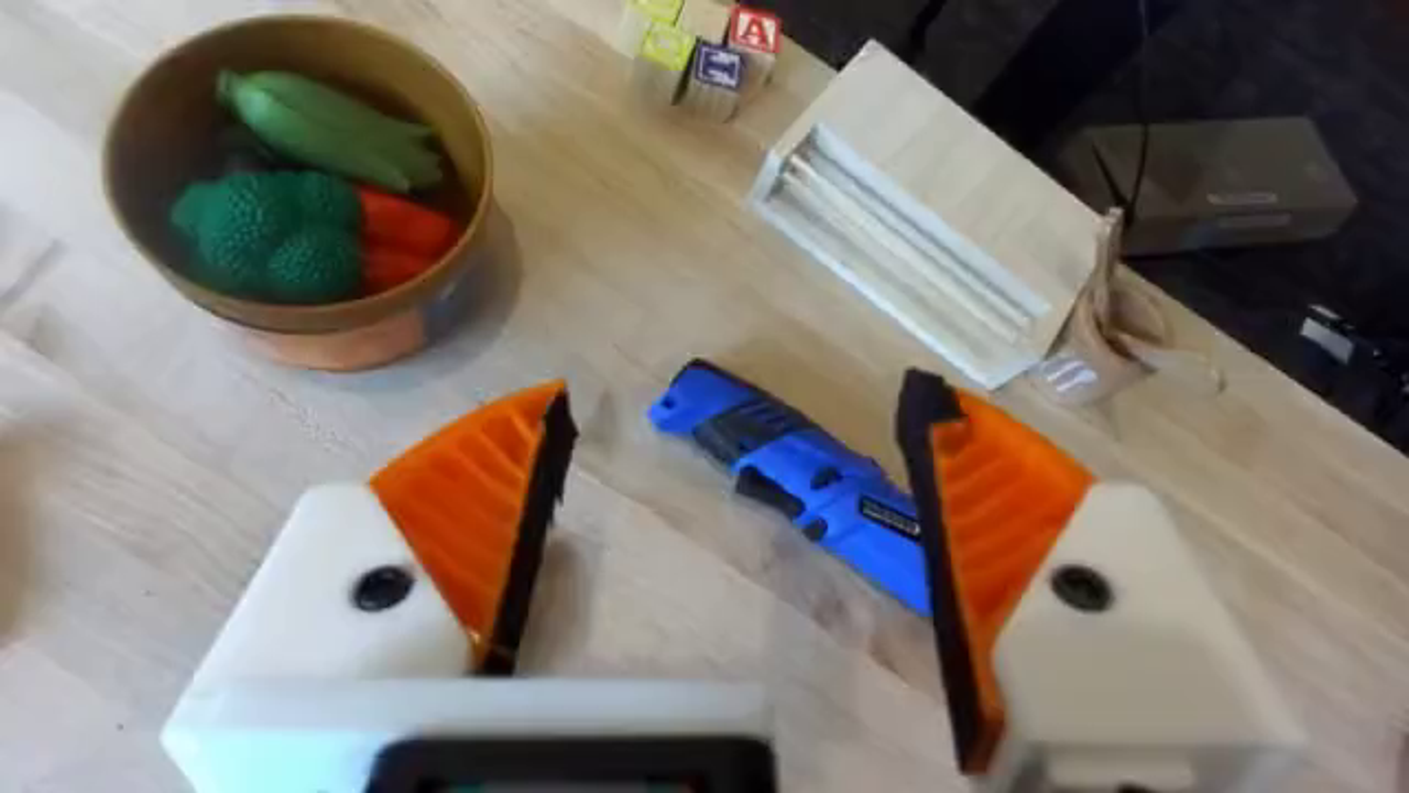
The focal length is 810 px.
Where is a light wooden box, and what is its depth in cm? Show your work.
Position in the image: (925, 210)
Edge pixels: (802, 117), (1067, 325)
Size in the image = √((1067 - 802)² + (325 - 117)²) = 337 px
Physical size ≈ 20.0 cm
Distance = focal length · physical size / size in the image = 810 · 20.0 / 337 = 48.1 cm
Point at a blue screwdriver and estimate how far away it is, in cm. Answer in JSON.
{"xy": [804, 479], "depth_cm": 40.8}
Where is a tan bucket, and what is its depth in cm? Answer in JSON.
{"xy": [331, 331], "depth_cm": 32.9}
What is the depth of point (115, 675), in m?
0.343
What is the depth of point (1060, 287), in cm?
48.4
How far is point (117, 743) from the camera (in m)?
0.335
